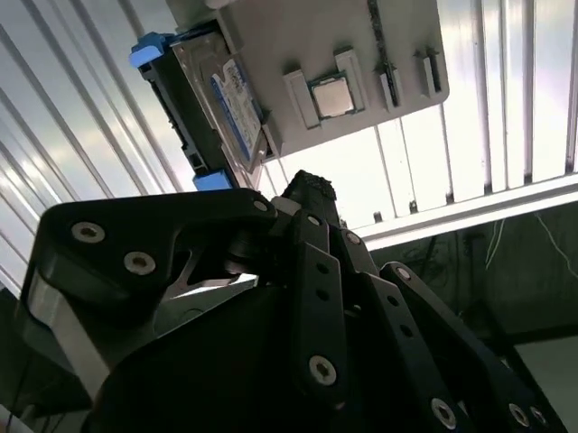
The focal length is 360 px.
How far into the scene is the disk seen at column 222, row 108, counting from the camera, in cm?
Its depth is about 22.2 cm.
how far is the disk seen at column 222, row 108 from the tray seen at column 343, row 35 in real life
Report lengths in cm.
roughly 14.8 cm
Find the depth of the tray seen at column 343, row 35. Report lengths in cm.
Roughly 30.3 cm.
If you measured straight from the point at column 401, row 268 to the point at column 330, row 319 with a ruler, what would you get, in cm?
Straight line: 5.5 cm.
